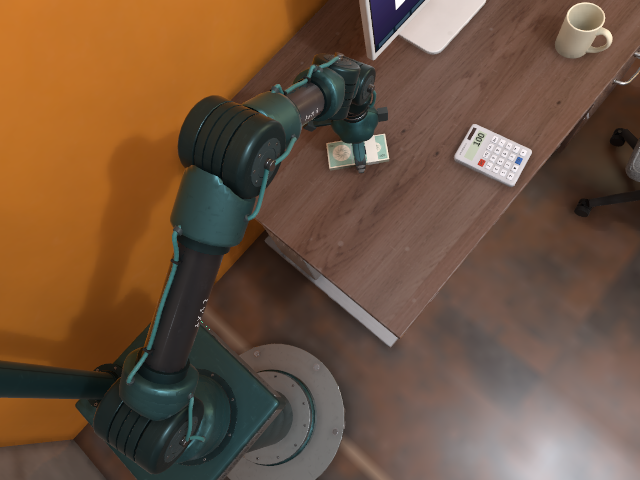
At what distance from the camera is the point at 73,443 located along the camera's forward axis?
1.763 meters

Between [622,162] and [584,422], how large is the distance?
940 mm

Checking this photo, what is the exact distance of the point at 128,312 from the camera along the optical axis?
5.046 feet

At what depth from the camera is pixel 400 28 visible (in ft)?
3.678

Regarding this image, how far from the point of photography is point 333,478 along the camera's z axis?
163.1 centimetres

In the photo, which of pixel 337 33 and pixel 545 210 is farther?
pixel 545 210

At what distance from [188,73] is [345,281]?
57.5 cm

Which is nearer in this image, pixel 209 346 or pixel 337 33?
pixel 209 346

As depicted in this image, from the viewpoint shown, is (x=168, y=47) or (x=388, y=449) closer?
(x=168, y=47)

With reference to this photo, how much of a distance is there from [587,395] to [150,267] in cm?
143.3

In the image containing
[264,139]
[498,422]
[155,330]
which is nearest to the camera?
[264,139]

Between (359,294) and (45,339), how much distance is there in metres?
0.846

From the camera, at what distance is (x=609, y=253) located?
68.41 inches

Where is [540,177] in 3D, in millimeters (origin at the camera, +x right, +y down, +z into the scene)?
(821, -233, 1857)

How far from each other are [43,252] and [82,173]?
20.9 cm

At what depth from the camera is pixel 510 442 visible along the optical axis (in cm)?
159.5

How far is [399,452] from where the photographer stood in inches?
64.14

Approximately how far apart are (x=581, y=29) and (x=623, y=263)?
2.966ft

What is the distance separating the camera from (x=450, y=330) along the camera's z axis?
1728mm

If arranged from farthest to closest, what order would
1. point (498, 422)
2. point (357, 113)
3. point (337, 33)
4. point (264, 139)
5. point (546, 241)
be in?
point (546, 241) → point (498, 422) → point (337, 33) → point (357, 113) → point (264, 139)

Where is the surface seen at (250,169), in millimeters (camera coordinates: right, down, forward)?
(-84, -85, 604)

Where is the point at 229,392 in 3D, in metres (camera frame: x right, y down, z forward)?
(-0.175, 0.295, 0.966)

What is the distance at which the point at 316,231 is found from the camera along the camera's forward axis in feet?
3.699
